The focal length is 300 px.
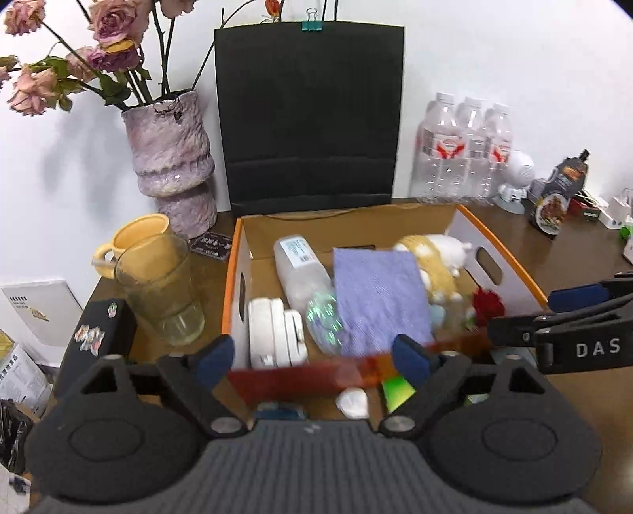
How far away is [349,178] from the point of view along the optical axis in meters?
0.430

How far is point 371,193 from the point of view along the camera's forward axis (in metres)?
0.448

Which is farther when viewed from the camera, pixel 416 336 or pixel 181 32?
pixel 181 32

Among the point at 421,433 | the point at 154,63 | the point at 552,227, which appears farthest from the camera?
the point at 552,227

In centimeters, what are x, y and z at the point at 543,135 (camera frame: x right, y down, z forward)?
(53.4, -30.9, 48.7)

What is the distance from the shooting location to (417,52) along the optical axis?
39.1 cm

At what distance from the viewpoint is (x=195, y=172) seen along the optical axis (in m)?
0.406

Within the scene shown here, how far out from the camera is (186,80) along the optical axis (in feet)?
1.256

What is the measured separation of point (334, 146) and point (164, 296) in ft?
0.976

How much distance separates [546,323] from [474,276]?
29.4cm

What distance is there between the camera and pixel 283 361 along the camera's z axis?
0.853 feet

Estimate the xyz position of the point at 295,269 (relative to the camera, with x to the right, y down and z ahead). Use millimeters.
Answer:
(-20, 3, 309)

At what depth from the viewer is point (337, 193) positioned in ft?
1.461

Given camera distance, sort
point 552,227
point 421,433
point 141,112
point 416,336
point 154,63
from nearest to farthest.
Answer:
1. point 421,433
2. point 416,336
3. point 141,112
4. point 154,63
5. point 552,227

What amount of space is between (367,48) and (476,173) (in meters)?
0.340

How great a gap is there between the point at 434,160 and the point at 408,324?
0.372 meters

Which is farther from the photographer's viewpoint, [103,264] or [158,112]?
[103,264]

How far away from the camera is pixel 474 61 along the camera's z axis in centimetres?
39.2

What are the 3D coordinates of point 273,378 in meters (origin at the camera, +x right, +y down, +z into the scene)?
(-0.033, 0.088, 0.221)

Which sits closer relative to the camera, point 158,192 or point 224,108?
point 224,108

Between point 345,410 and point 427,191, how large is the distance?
1.503ft

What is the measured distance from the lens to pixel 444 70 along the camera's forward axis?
410 millimetres

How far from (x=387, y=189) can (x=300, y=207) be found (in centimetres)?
14.0
